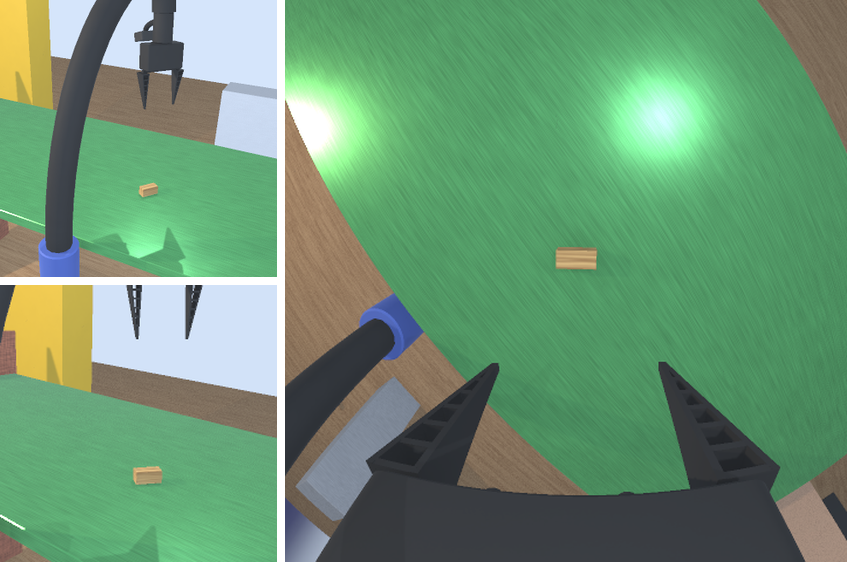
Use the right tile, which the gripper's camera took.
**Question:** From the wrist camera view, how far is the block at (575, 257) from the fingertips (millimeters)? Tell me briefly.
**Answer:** Around 242 mm, I'd say.

